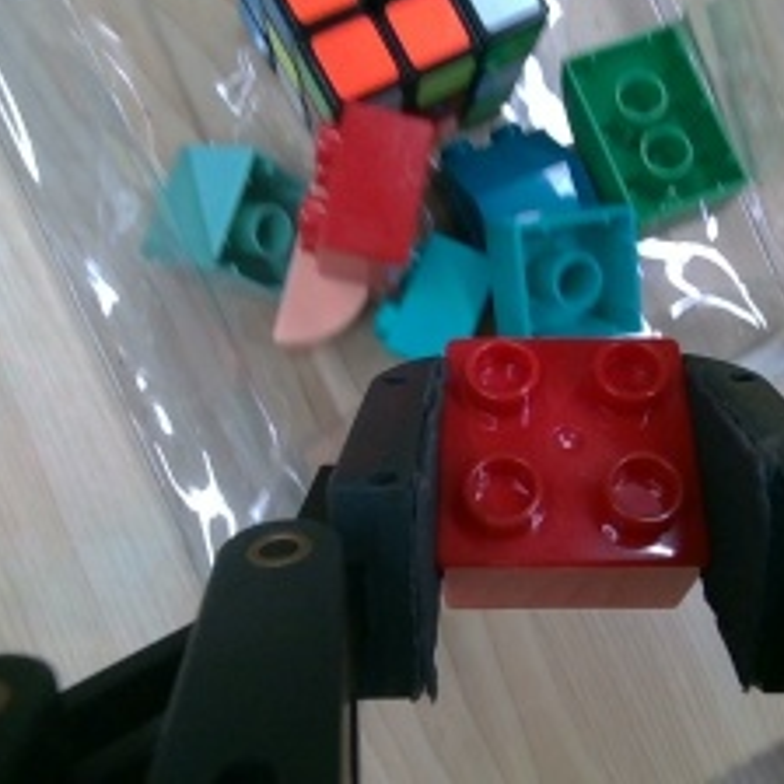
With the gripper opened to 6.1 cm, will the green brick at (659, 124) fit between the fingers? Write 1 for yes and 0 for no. 1
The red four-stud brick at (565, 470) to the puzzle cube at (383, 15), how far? 12.2 cm
